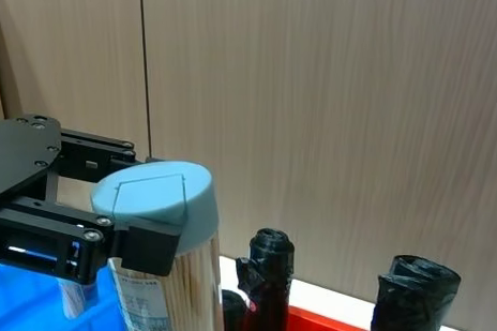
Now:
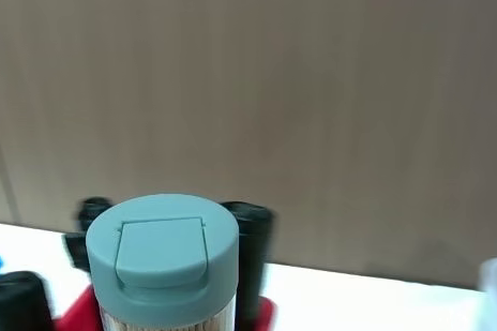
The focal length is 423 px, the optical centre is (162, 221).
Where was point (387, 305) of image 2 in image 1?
out of view
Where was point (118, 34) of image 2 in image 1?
[296, 77]
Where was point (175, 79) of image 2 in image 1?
[346, 124]
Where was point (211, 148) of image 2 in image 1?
[370, 194]
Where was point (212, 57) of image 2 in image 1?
[391, 108]
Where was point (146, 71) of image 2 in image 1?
[317, 113]
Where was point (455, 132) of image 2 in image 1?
out of view
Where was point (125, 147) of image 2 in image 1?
[280, 180]
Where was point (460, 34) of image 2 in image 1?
out of view
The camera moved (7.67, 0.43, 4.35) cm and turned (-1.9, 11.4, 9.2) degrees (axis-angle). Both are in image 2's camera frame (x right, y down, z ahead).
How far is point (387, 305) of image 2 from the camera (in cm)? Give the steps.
In image 1: out of view, so can't triangulate
Estimated depth ≈ 43.4 cm
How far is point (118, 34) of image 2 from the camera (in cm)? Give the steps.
In image 1: (296, 77)
Lens distortion: small
With the camera's turn undone = (296, 77) rotated by (1.9, -11.4, -9.2) degrees = (184, 54)
Parallax in x = 184 − 118 = 66 px
Pixels from centre = 184 − 162 = 22 px
Depth = (focal length × move right − pixels from centre × move ahead) ÷ parallax = (423 × 7.67 − 22 × 4.35) ÷ 66 = (3244.41 − 95.7) ÷ 66 = 3148.71 ÷ 66 = 47.7 cm
